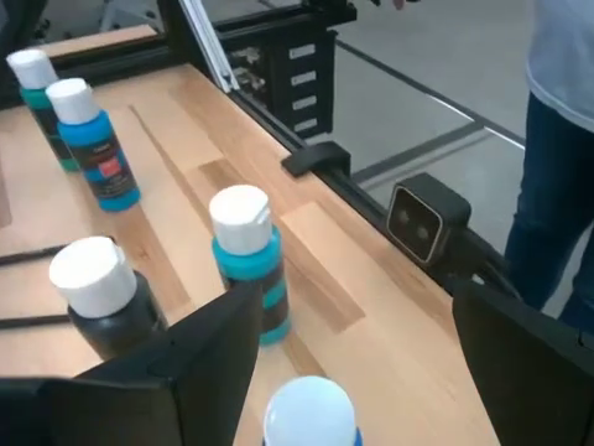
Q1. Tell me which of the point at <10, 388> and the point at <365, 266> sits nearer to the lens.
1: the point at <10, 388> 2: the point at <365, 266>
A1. 1

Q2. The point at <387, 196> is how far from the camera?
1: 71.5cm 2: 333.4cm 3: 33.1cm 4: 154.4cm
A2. 4

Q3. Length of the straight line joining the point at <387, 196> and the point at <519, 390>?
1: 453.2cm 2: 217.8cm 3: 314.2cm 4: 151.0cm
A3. 4

